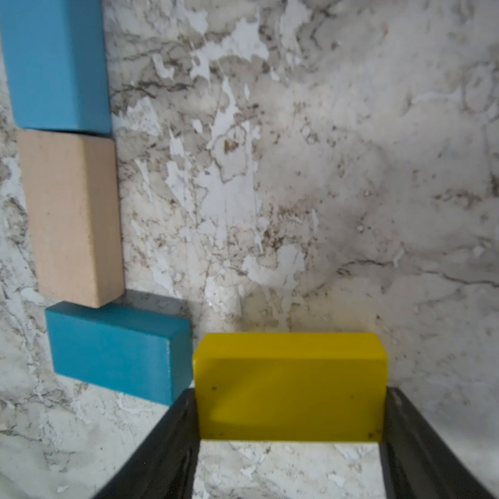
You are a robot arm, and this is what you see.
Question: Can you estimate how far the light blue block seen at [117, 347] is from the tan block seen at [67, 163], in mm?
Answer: 65 millimeters

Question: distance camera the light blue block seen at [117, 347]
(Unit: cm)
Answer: 10.9 centimeters

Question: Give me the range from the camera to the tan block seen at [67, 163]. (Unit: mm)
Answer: 96 millimeters

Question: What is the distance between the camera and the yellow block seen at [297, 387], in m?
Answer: 0.085 meters

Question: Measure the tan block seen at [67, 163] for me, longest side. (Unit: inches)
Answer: 2.3 inches

